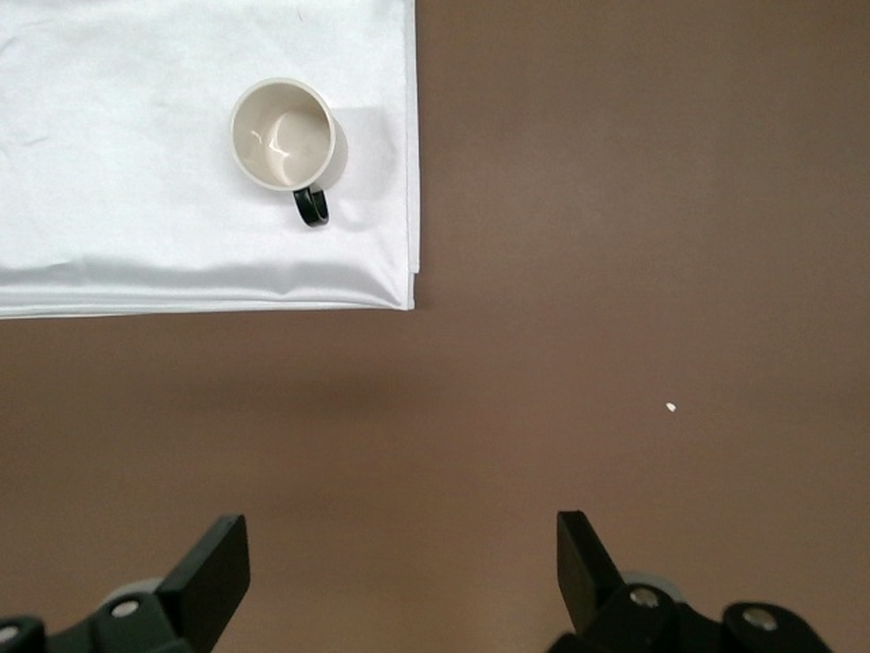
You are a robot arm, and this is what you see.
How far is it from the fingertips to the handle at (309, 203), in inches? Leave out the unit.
16.2
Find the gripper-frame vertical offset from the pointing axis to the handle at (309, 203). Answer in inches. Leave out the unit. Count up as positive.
5.5
